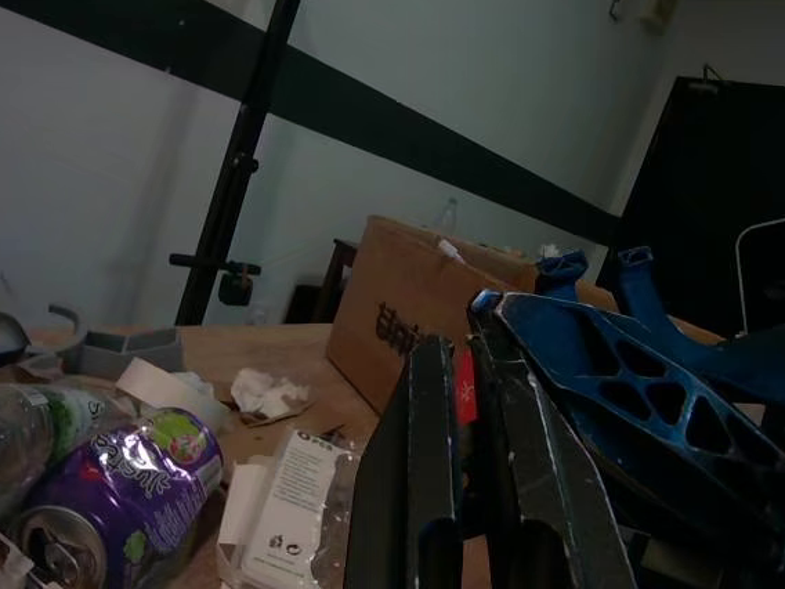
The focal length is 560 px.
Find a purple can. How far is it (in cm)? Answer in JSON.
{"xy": [109, 519], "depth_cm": 24.6}
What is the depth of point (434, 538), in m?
0.065
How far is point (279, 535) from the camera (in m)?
0.297
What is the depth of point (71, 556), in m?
0.242
